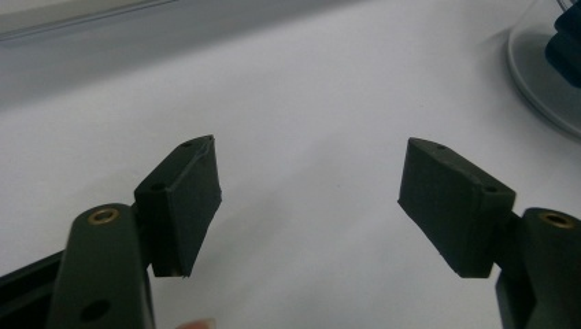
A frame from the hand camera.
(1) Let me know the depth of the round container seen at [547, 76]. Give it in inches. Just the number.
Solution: 9.2
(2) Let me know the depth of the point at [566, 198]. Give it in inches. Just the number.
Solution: 7.4
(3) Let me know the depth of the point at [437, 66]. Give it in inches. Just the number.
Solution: 8.7
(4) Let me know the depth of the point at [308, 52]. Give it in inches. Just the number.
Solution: 7.9
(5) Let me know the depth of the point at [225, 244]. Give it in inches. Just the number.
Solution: 5.2
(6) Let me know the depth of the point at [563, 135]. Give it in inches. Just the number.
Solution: 8.5
